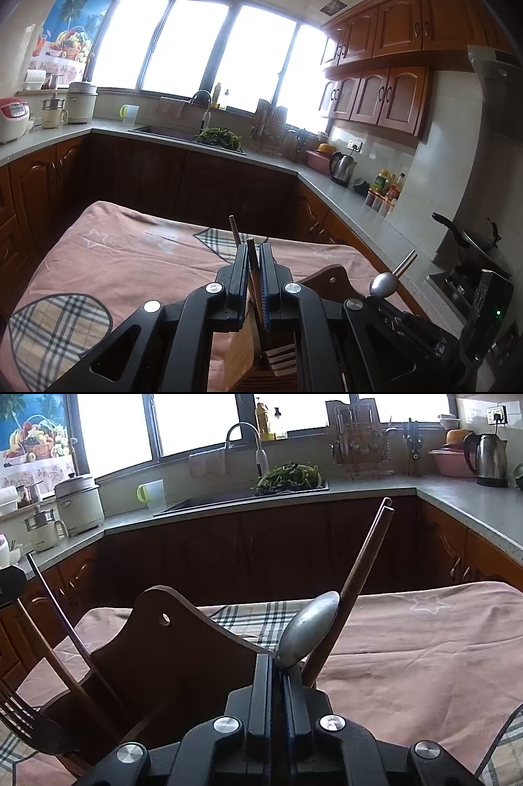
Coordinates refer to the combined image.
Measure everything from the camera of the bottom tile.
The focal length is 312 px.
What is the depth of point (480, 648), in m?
0.303
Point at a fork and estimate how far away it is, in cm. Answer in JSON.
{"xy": [22, 721], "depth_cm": 11.1}
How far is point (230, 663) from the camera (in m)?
0.142
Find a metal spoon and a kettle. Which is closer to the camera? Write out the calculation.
Metal spoon: at (307, 627), depth ≈ 10.9 cm
Kettle: at (489, 458), depth ≈ 96.3 cm
Depths: 10.9 < 96.3
Closer to the camera: metal spoon
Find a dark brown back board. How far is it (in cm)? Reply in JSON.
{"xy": [173, 639], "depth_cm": 14.6}
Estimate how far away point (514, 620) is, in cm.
32.4
